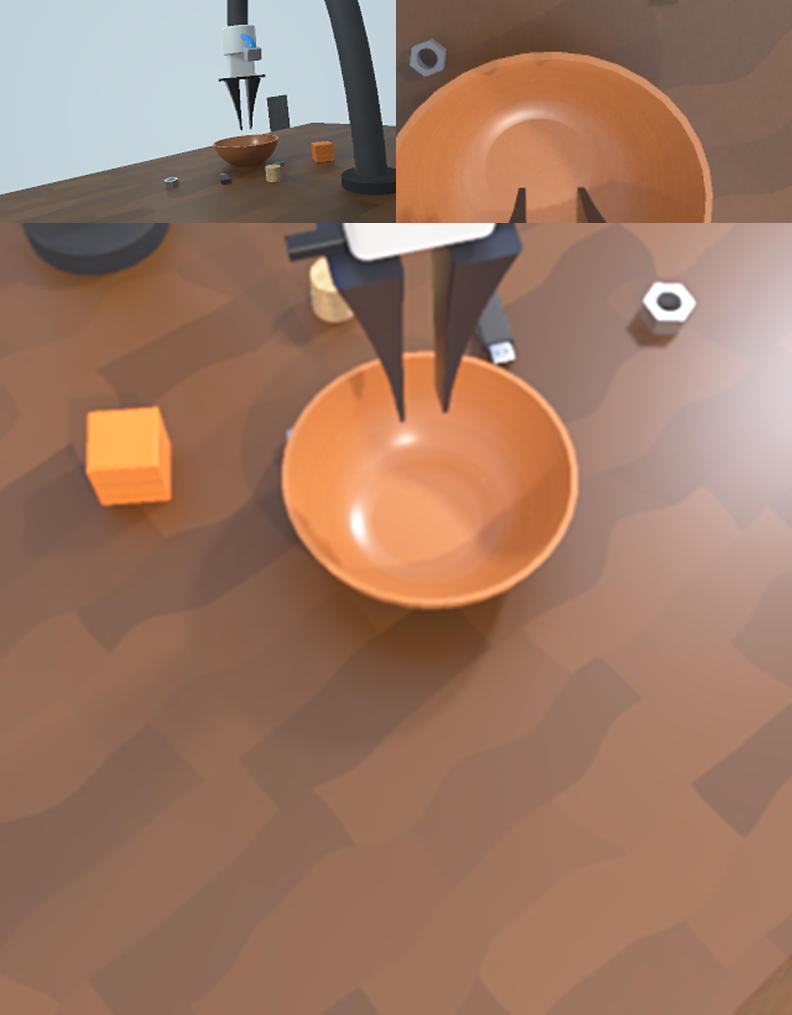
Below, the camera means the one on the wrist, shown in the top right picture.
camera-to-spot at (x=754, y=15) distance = 24 centimetres
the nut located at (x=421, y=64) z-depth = 21 centimetres
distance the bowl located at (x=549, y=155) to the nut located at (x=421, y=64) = 8 centimetres
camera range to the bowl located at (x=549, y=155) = 24 centimetres
